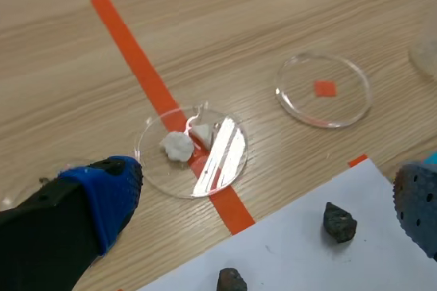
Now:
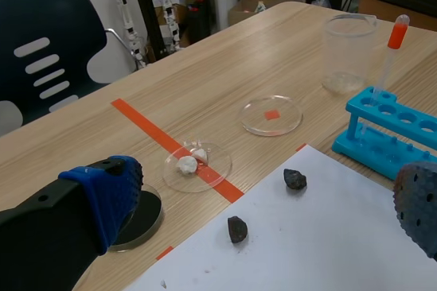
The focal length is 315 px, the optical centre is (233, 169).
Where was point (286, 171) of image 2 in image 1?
[330, 208]
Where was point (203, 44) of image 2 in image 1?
out of view
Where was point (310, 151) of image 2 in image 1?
[370, 172]
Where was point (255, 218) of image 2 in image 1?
[263, 273]
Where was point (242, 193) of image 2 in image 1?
[252, 221]
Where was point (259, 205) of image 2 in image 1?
[274, 251]
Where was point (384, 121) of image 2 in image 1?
out of view
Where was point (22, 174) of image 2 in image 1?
out of view
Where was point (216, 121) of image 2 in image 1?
[240, 75]
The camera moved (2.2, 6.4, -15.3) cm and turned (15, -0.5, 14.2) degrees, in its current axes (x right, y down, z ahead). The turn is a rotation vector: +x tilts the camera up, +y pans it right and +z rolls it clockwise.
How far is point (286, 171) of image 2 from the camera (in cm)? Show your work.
Same point in image 1: (330, 208)
Lens distortion: small
Corrected for the turn = (330, 208) rotated by (-15, 0.5, -14.2) degrees = (356, 268)
Parallax in y = 268 - 171 = 97 px
Pixels from centre = 268 - 169 = 99 px
Depth = (focal length * move down - pixels from centre * move ahead) / parallax = (315 * 6.4 - 99 * (-15.3)) / 97 = (2016 - (-1514.7)) / 97 = 3530.7 / 97 = 36.4 cm
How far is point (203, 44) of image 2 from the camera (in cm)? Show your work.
Same point in image 1: out of view, so can't triangulate
Depth by eye ~ 66.9 cm
